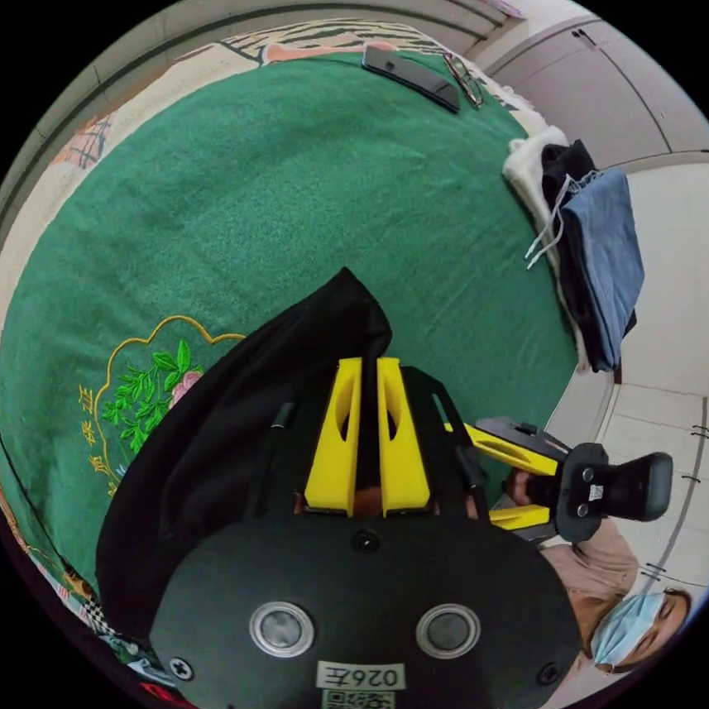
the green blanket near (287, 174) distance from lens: 19.3 cm
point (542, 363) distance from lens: 32.2 cm
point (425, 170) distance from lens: 23.4 cm
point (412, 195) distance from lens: 23.1 cm
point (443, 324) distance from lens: 25.0 cm
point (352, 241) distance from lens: 21.6 cm
